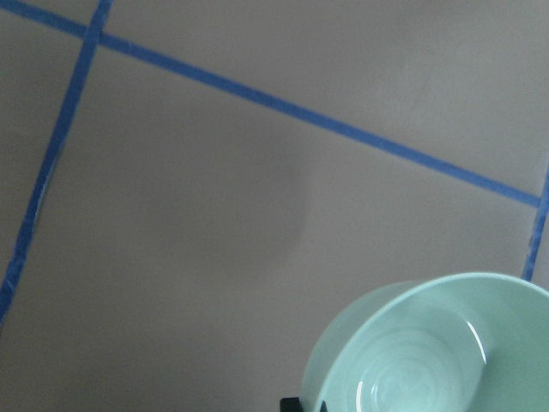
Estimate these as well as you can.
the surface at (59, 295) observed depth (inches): 11
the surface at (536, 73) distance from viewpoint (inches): 14
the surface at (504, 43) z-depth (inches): 14
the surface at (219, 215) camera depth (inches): 12
